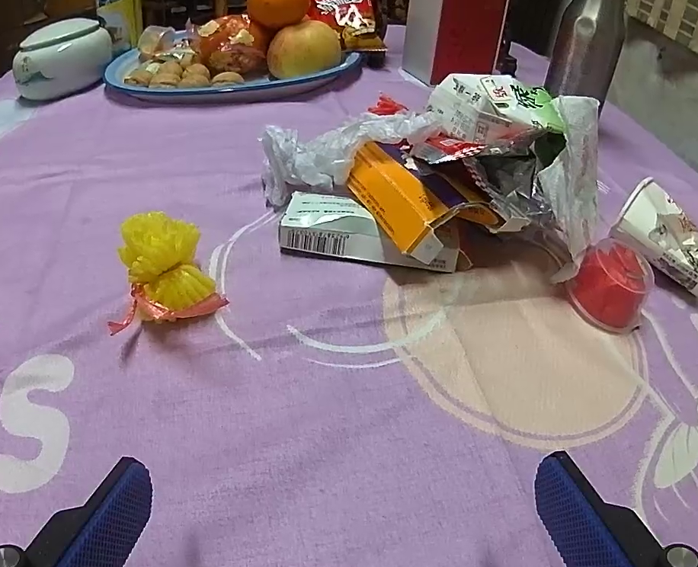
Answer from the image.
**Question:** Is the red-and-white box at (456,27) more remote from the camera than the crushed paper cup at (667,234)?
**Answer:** yes

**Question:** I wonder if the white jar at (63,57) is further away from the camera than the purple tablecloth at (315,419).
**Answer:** yes

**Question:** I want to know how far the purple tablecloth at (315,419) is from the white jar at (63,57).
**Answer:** 20.8 inches

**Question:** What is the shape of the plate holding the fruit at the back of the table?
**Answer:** The plate has a rounded, oval shape.

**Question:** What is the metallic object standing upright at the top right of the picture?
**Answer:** A metal bottle

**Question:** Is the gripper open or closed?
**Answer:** It is open.

